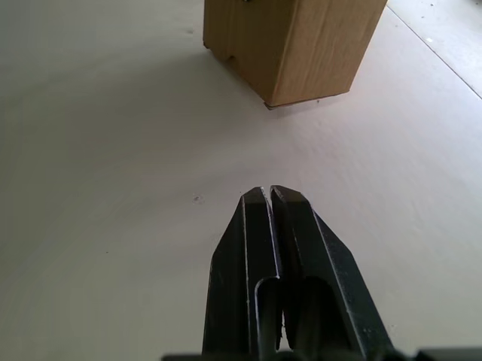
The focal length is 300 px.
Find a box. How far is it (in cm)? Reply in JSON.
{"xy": [297, 50], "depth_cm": 16.1}
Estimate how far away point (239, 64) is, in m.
0.195
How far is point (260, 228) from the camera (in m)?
0.071
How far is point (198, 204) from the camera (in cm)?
15.3
